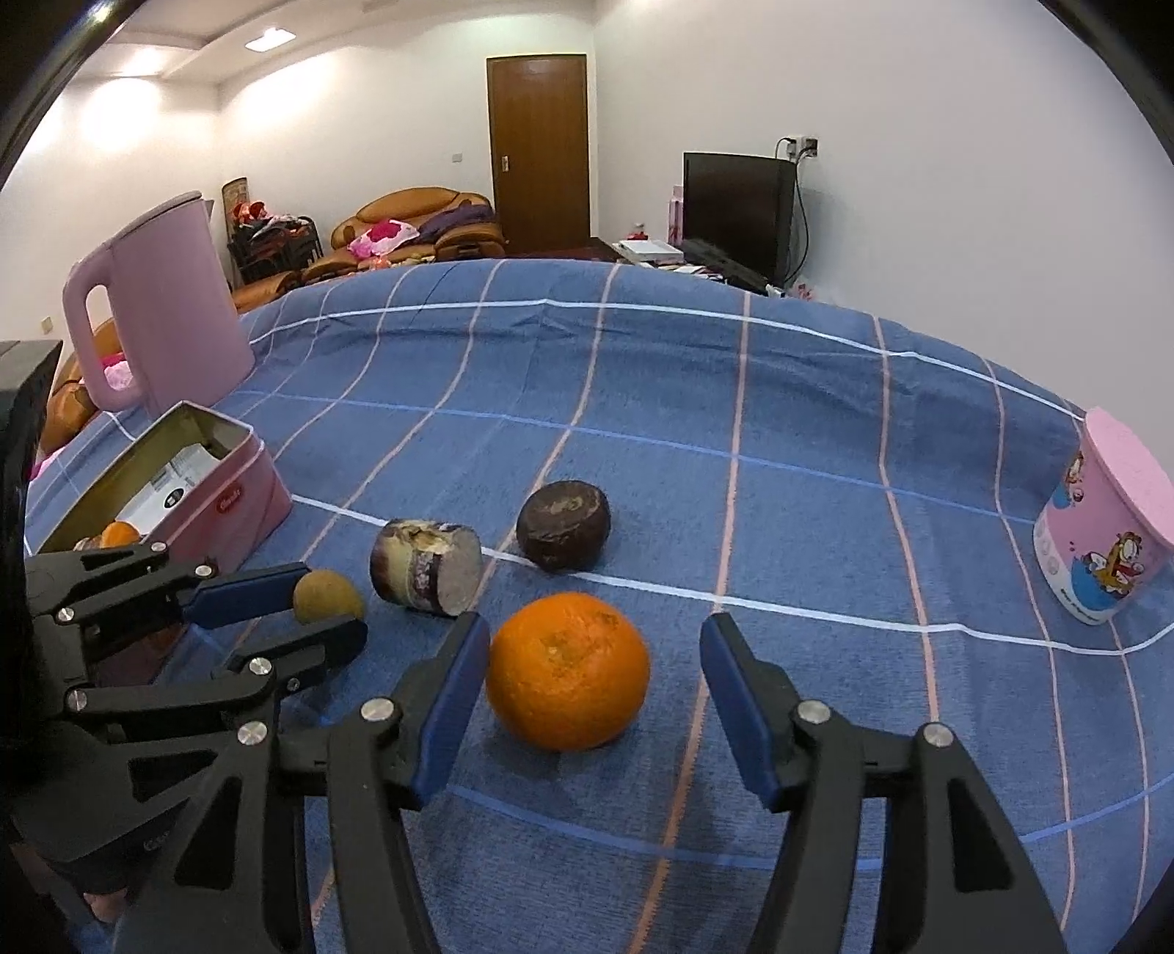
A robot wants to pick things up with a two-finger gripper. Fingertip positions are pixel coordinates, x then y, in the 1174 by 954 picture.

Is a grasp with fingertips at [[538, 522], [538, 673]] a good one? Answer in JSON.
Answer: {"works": false, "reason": "finger_hits_object"}

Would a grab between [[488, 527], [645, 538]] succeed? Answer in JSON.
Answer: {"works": true}

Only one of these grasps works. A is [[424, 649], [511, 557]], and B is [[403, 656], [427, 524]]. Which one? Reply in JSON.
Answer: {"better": "B", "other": "slips"}

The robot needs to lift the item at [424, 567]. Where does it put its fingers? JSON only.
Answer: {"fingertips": [[412, 668], [452, 514]]}

